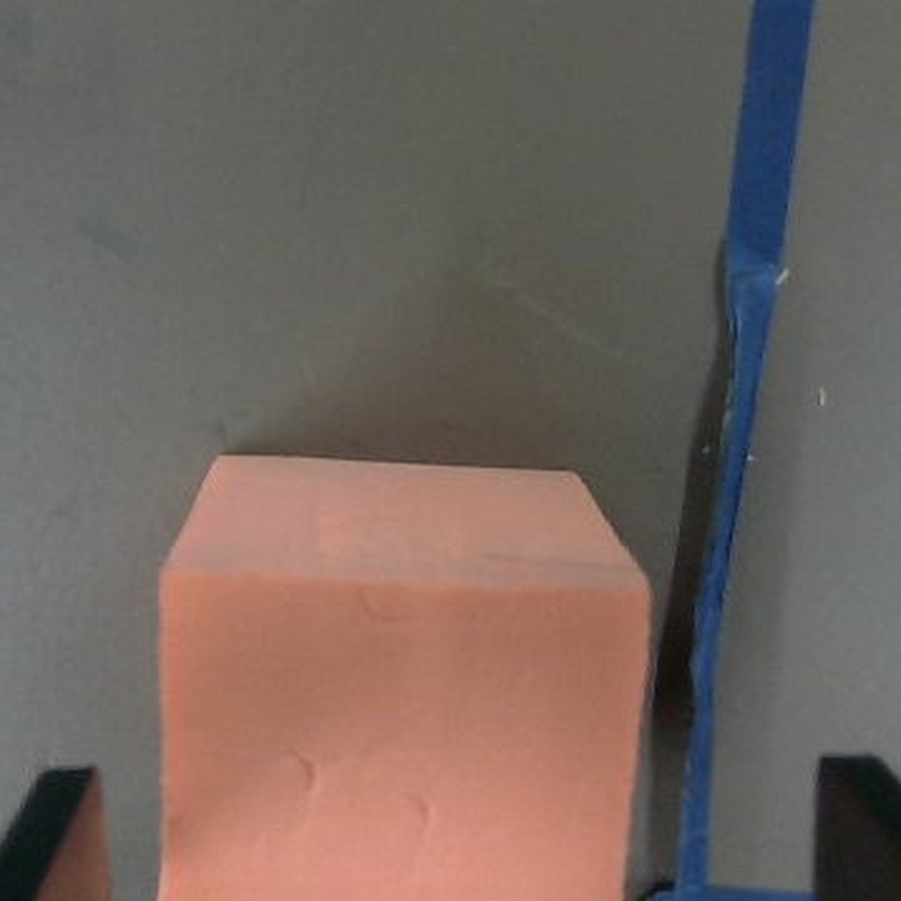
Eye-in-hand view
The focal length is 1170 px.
What's the planar correction from the current tool axis to the orange block @ (406, 653)?
A: left 7 millimeters, then down 25 millimeters
B: left 7 millimeters, then up 25 millimeters
B
